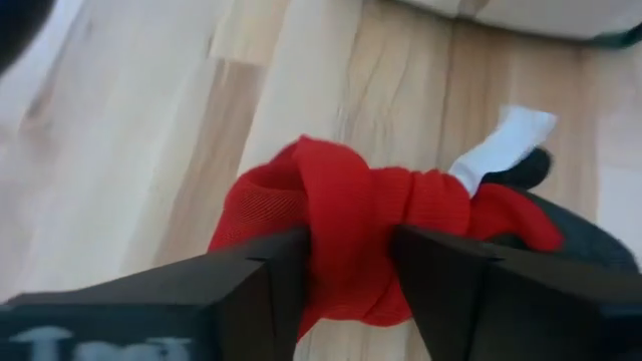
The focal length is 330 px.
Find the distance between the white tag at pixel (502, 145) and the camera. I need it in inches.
5.1 in.
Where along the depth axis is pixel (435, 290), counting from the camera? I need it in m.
0.074 m.
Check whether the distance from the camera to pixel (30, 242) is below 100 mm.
No.
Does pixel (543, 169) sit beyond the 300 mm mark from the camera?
No.
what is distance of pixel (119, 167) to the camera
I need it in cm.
17.1 cm.
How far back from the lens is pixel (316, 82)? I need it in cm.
18.0 cm.
